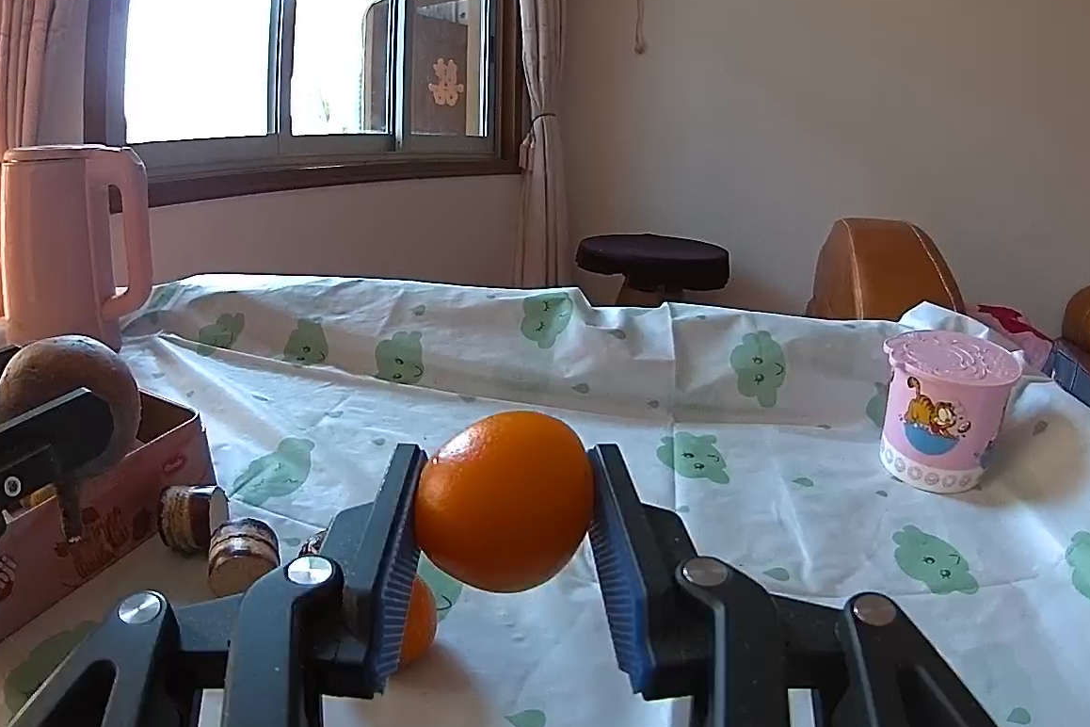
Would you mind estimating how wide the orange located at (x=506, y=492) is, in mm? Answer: approximately 32 millimeters
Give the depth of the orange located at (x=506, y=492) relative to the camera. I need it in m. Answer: approximately 0.096 meters
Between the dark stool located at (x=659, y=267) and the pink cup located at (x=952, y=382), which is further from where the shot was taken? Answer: the dark stool
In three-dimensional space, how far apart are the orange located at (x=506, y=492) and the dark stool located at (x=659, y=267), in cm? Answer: approximately 199.9 centimeters
